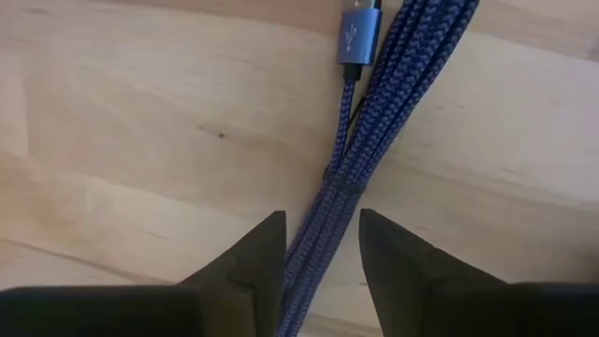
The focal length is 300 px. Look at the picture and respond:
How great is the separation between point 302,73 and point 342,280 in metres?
0.092

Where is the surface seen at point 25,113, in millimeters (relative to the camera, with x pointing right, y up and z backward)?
(-115, 24, -127)

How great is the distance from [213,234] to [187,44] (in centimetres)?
8.0

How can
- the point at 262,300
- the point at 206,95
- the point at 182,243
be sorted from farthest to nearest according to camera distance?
the point at 182,243 > the point at 206,95 > the point at 262,300

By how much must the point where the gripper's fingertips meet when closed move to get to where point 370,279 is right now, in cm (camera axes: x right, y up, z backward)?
(1.2, -1.5, 1.4)

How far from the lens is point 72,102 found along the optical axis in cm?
12.4

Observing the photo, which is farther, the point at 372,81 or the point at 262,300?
the point at 372,81

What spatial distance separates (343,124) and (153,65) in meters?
0.076

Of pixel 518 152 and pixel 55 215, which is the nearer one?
pixel 518 152

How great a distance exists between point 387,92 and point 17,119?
0.500 ft

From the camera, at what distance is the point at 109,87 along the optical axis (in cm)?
12.0

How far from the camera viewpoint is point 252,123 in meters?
0.119

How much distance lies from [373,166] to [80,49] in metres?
0.121

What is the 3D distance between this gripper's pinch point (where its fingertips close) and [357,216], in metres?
0.023

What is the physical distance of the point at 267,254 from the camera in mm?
71

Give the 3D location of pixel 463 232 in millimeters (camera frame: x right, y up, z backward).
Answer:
(69, -26, -125)

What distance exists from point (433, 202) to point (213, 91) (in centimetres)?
9.8

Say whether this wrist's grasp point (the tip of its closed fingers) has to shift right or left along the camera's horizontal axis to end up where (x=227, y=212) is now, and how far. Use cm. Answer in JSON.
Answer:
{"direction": "left", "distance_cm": 4.1}

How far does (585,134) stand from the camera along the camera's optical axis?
108mm

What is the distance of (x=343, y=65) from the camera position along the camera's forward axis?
0.102 meters

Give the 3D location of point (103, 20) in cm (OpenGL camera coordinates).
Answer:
(-7.2, 5.6, -11.2)

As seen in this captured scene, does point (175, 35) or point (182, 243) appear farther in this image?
point (182, 243)

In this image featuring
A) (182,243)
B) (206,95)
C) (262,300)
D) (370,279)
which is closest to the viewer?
(262,300)

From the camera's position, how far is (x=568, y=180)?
11.4cm

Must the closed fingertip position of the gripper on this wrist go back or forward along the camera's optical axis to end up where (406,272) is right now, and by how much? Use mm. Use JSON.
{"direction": "back", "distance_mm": 38}

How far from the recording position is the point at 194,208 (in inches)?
5.28

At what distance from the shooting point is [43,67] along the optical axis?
0.394 feet
